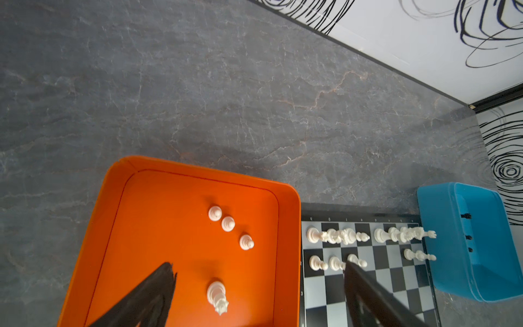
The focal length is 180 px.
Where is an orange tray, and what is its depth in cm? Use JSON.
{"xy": [289, 255], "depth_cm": 20.6}
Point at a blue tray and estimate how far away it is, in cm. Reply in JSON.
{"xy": [466, 255], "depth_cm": 30.1}
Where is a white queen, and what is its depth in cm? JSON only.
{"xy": [217, 296], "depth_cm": 17.6}
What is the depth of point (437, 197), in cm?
34.6
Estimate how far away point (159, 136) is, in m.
0.220
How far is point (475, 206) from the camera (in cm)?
42.2
